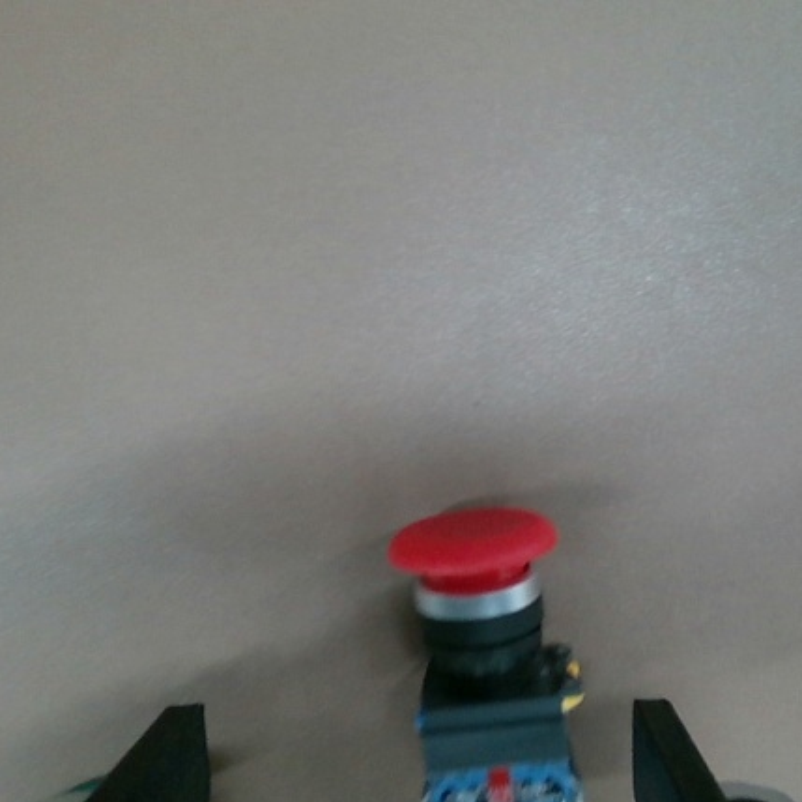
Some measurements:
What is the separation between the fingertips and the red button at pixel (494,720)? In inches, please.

Measured at the fingertips, my distance to the red button at pixel (494,720) is 0.7 in.

